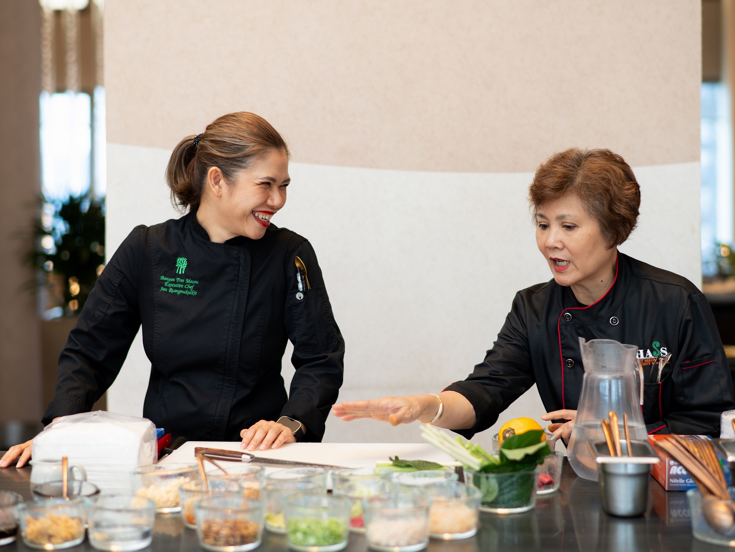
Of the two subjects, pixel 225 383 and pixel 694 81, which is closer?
pixel 225 383

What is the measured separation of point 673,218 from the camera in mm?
2844

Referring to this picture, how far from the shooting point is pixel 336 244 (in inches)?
112

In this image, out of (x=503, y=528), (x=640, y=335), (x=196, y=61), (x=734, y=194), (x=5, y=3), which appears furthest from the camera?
(x=734, y=194)

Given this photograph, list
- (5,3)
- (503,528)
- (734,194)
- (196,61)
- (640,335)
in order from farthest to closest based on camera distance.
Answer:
(734,194) → (5,3) → (196,61) → (640,335) → (503,528)

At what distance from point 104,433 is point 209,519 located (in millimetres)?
401

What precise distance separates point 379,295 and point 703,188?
766 cm

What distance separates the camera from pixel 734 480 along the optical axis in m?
1.23

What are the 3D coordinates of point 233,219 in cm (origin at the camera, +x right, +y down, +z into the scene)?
(-36, -15, 201)

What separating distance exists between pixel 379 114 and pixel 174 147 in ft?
2.54

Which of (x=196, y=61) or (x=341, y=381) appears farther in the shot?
(x=196, y=61)

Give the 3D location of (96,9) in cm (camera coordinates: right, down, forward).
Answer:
(-337, -331, 943)

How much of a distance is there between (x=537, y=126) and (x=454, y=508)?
6.55 ft

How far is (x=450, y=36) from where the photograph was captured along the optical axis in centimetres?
279

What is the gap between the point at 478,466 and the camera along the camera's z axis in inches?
50.2

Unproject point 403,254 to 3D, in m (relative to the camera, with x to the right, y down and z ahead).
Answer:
(0.14, -0.08, 2.86)

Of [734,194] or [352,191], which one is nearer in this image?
[352,191]

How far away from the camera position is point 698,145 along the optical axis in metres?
2.84

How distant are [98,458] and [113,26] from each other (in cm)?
188

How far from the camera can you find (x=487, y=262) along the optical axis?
113 inches

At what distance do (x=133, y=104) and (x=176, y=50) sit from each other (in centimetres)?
25

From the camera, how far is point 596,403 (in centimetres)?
141

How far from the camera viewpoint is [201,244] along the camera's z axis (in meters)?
2.05
